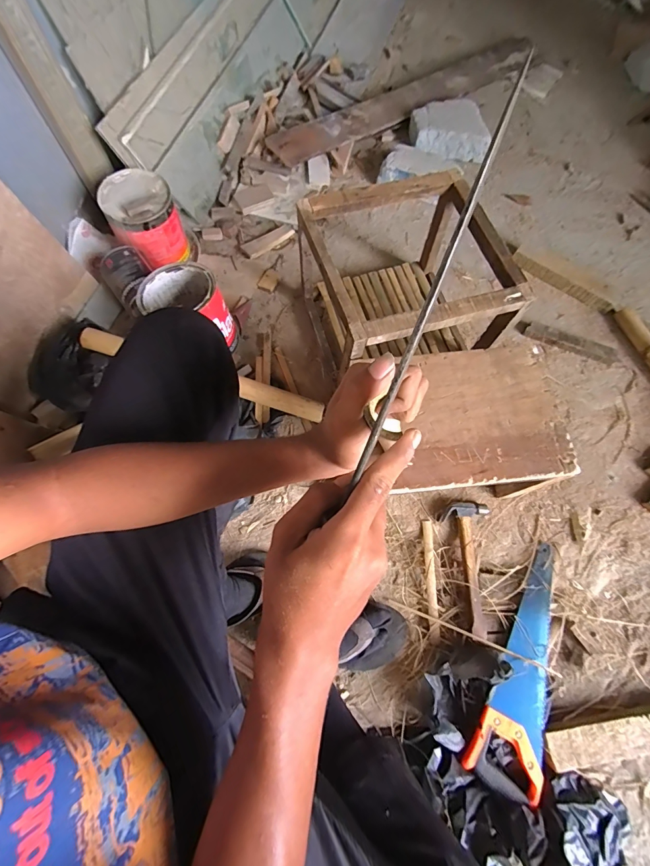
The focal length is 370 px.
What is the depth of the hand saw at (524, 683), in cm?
65.9
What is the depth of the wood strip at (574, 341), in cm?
86.6
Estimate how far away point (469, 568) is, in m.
0.684
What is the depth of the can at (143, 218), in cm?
87.0
